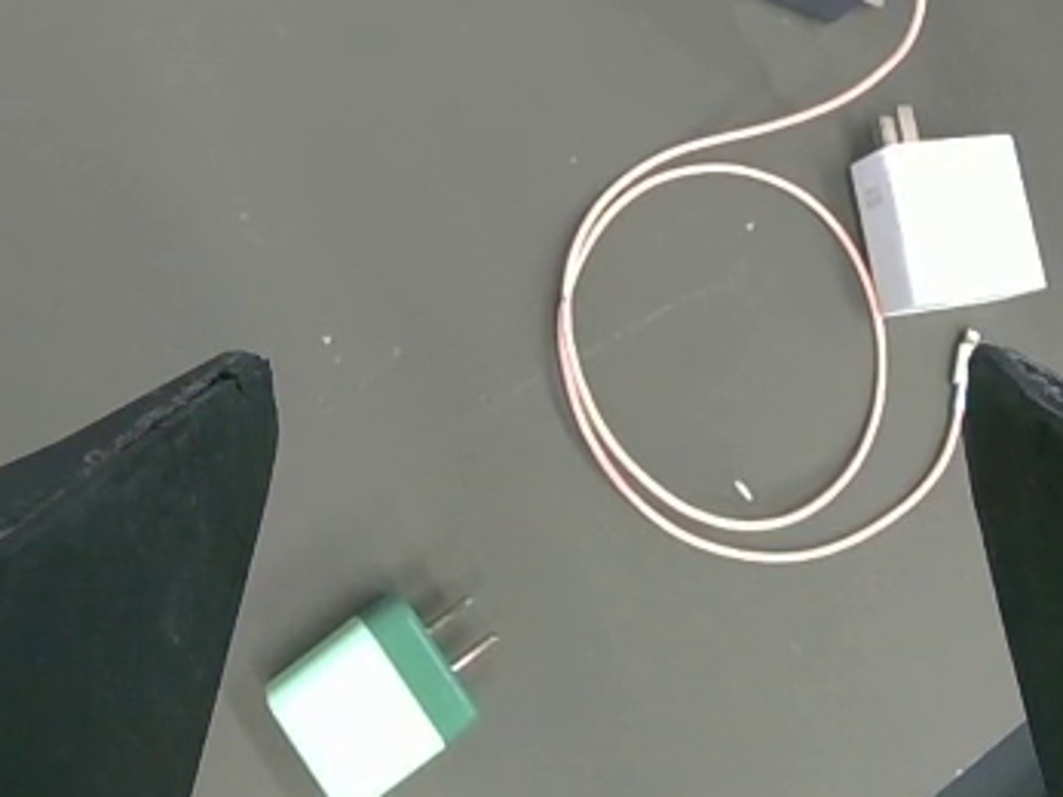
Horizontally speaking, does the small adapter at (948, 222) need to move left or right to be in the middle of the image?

left

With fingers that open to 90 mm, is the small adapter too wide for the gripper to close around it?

no

